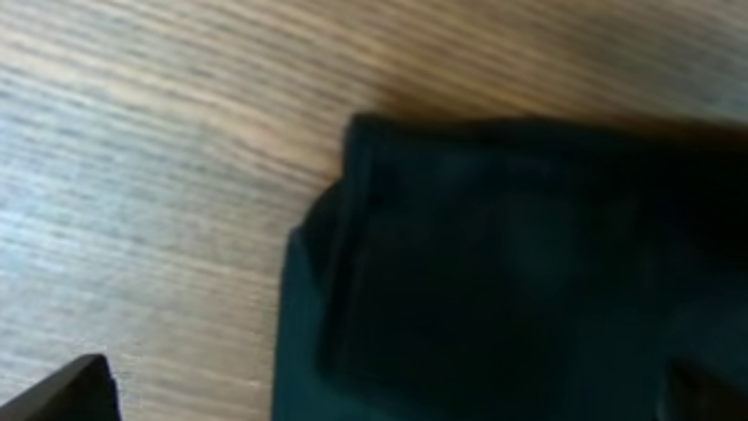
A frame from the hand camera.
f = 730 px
1. I want to know how far the limp black fabric garment at pixel 533,255 is from the camera. (in millimetres) Roughly is fine. Format: JSON
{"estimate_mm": 155}
2. lateral offset of the limp black fabric garment at pixel 533,255 from the gripper fingers in millimetres? Roughly is fine. Format: JSON Use signs: + is right.
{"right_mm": 31}
